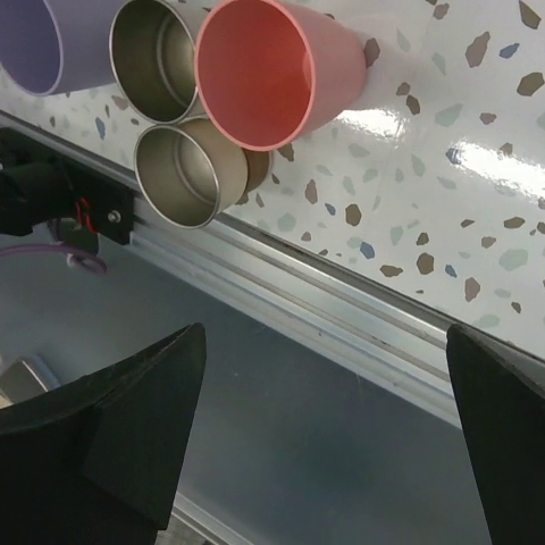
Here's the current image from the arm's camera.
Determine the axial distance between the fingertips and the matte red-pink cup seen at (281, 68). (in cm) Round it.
Approx. 21 cm.
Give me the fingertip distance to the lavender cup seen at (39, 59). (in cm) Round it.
approx 34 cm
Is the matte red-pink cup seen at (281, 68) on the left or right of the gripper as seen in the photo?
I'm going with left.
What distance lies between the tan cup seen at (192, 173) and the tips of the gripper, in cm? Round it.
28 cm in a straight line.
